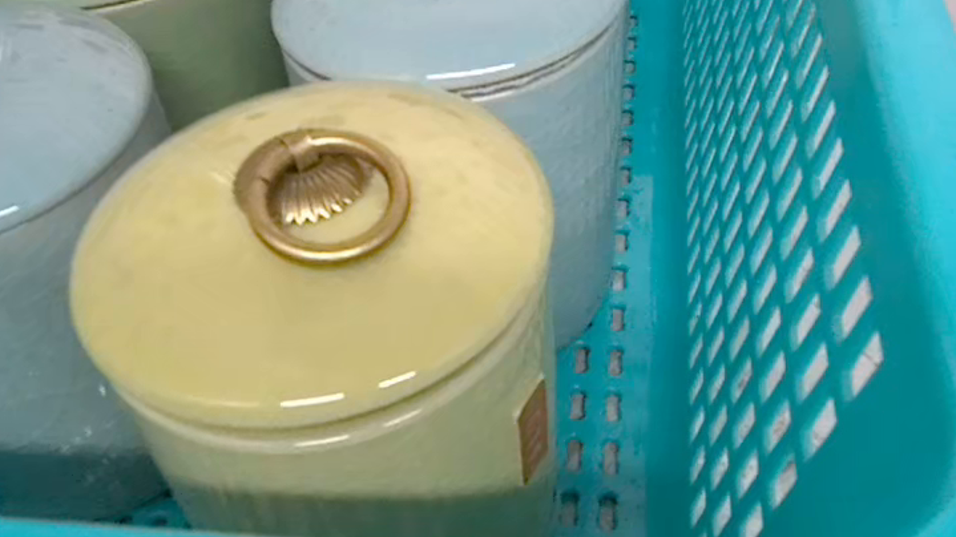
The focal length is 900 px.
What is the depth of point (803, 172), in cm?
16.6
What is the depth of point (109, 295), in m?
0.14
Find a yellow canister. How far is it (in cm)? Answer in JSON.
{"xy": [309, 266], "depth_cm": 13.4}
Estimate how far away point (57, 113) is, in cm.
17.1
